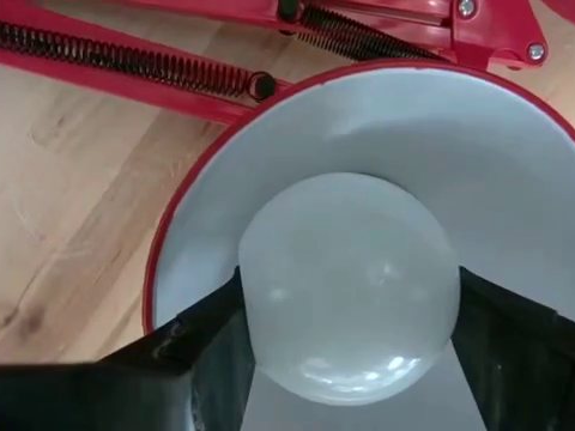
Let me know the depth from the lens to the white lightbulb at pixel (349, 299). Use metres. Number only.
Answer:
0.088
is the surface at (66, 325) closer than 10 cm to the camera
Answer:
nope
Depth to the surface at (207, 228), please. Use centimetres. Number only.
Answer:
10.5
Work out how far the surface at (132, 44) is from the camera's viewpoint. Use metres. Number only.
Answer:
0.156
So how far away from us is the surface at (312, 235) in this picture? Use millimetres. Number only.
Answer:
91
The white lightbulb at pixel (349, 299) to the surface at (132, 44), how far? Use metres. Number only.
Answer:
0.133
